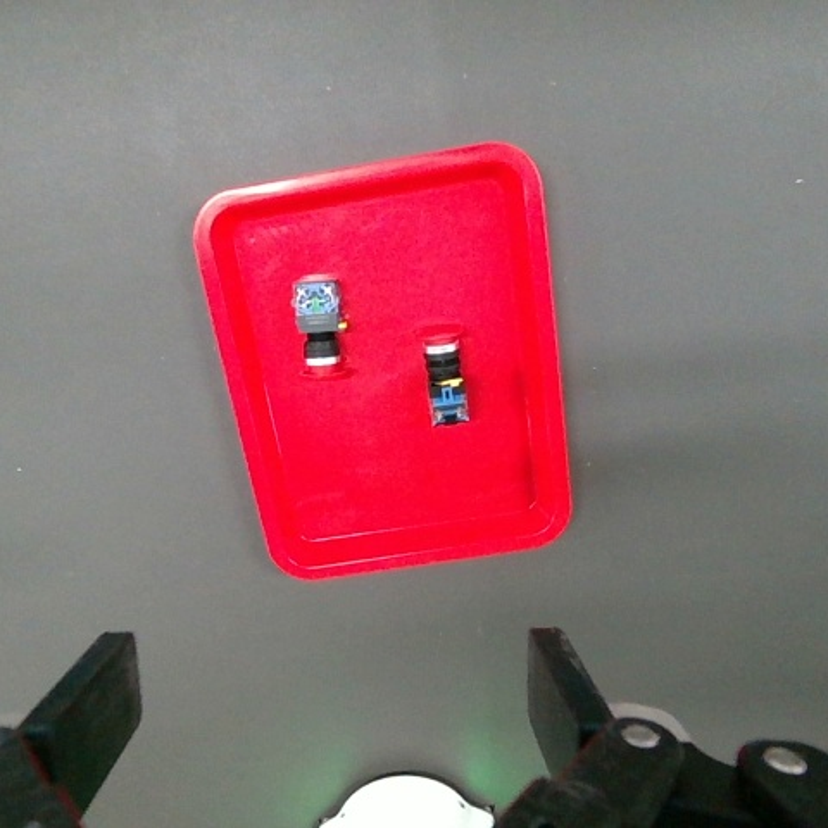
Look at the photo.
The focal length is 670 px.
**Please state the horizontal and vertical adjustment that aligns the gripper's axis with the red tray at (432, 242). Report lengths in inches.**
2.1 inches right, 6.8 inches up

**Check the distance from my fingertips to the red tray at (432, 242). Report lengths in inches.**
about 16.8 inches

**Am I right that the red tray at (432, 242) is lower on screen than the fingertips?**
no

